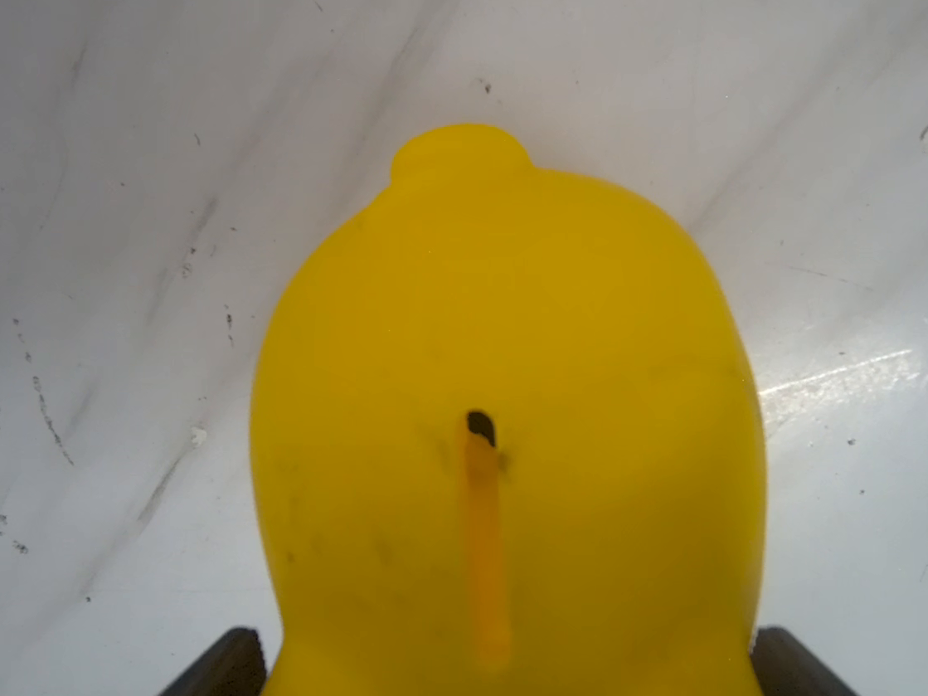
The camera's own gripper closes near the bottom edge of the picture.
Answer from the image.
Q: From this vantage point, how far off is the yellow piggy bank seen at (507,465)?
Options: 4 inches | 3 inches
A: 3 inches
